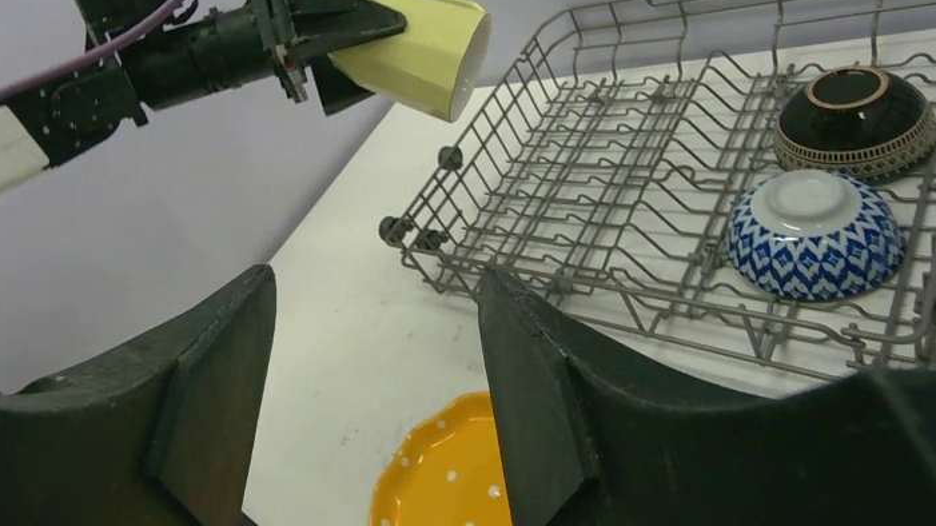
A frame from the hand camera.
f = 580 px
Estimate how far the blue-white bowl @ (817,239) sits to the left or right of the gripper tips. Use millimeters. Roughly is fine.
right by 313
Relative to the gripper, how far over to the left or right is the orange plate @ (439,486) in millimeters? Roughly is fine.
right by 43
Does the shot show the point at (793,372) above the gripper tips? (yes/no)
No
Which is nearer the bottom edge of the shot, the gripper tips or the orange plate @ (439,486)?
The orange plate @ (439,486)
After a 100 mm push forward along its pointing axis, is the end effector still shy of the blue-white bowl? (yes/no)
Yes
